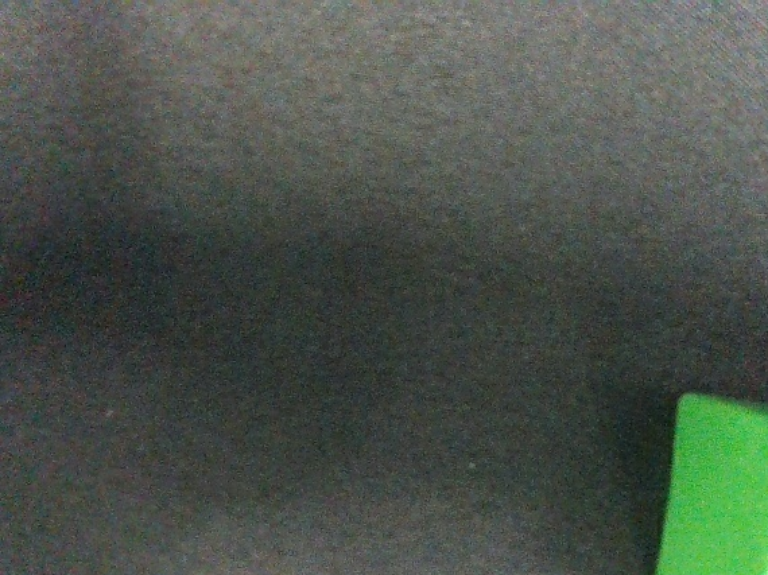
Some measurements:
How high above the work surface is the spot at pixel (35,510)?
0.0 centimetres
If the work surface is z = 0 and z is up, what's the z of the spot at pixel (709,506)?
1.8 centimetres
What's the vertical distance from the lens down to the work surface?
12.1 centimetres
